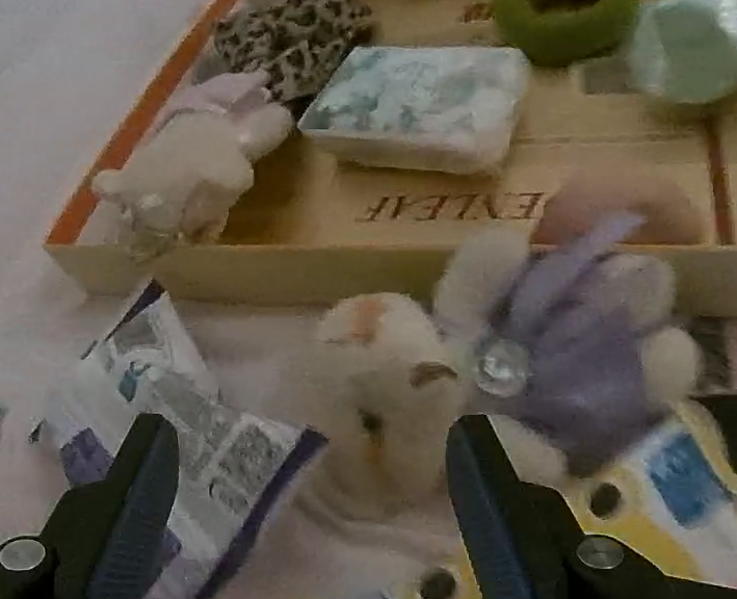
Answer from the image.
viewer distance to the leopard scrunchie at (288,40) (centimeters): 28.4
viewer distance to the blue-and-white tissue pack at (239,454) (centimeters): 15.6
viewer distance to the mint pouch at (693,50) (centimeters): 18.4
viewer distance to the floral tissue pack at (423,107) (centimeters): 22.2
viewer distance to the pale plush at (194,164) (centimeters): 21.2
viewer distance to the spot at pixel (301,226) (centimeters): 24.7
